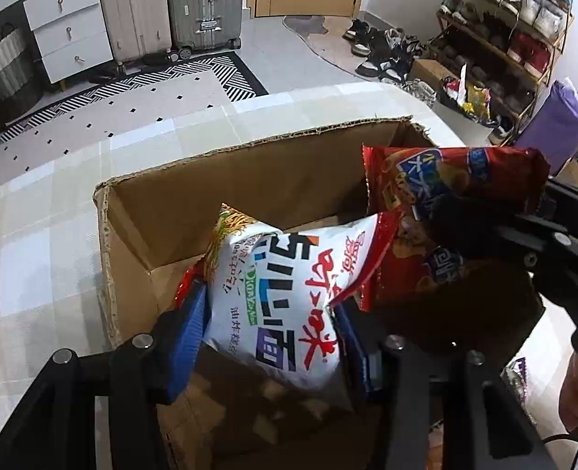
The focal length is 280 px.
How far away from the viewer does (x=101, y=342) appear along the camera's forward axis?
174mm

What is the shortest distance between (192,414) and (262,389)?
2.12 inches

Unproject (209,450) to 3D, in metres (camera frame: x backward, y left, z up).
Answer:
(-0.148, 0.052, -0.151)

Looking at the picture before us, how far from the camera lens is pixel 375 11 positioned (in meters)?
1.986

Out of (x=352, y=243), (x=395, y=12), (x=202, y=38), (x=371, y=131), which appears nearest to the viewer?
(x=352, y=243)

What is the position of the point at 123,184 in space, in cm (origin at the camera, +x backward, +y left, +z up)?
(-13.5, 9.1, 2.7)

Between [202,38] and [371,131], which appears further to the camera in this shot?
[202,38]

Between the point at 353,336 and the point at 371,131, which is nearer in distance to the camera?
the point at 353,336

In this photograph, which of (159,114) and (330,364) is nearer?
(330,364)

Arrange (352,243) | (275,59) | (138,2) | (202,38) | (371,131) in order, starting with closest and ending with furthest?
(352,243) → (371,131) → (138,2) → (202,38) → (275,59)

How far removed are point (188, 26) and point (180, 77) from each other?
294 mm

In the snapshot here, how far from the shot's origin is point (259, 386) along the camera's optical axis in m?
0.178

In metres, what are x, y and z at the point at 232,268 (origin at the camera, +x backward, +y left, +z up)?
(-0.106, 0.022, -0.013)

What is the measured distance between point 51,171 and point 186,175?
249 mm

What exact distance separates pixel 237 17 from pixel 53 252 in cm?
152.6

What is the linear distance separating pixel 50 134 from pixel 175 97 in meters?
0.713

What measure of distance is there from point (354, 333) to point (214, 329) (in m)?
0.056

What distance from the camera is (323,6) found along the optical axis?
190.5 cm

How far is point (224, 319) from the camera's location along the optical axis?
0.344ft

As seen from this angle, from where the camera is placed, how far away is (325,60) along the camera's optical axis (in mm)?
1520

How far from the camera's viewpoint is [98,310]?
0.610 ft

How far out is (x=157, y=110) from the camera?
111.2 centimetres

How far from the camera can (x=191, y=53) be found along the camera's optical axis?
4.474 feet
